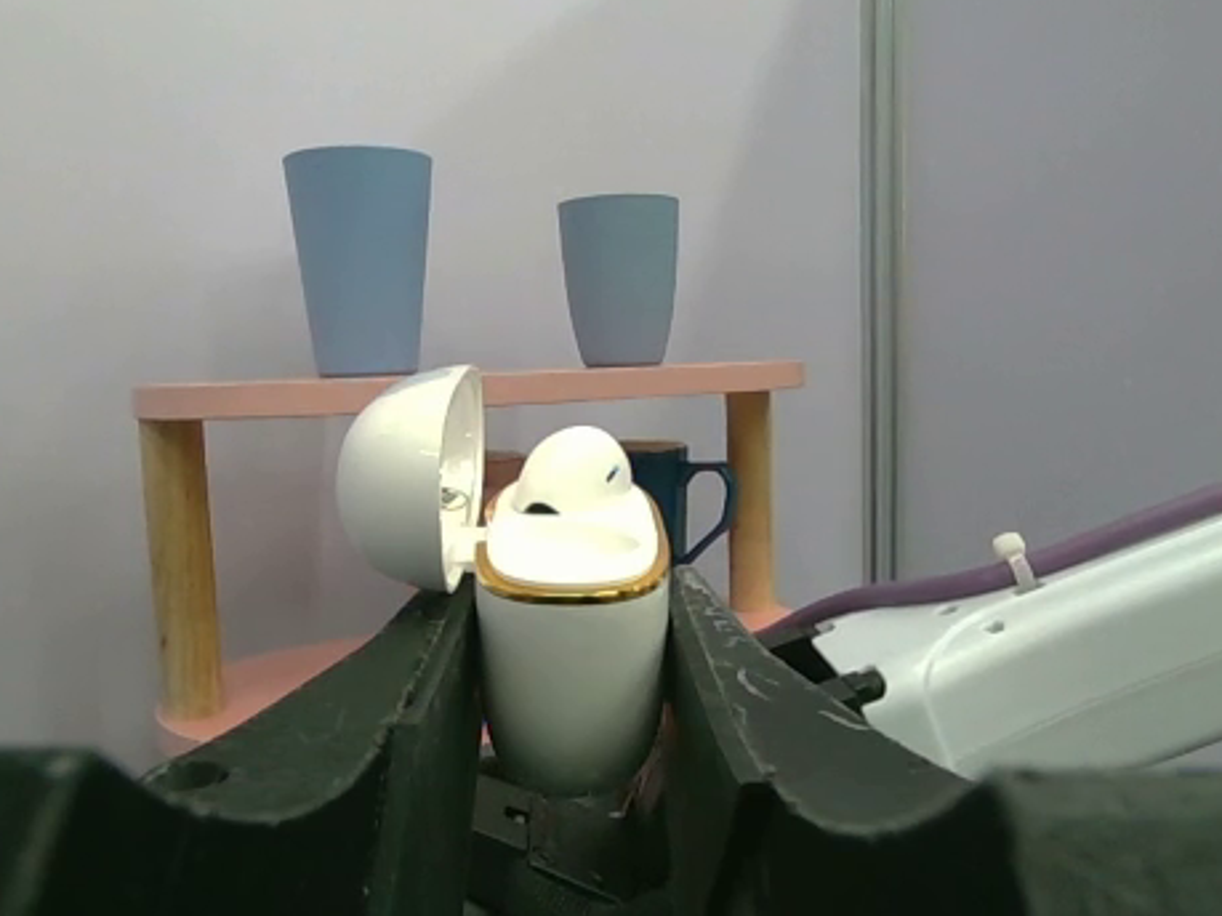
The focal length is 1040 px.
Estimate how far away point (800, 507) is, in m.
1.05
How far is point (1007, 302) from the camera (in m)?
0.97
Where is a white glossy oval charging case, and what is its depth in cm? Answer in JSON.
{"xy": [568, 579], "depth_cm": 11.4}
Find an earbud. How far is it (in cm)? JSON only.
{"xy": [573, 472], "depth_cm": 13.9}
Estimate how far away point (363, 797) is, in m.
0.07
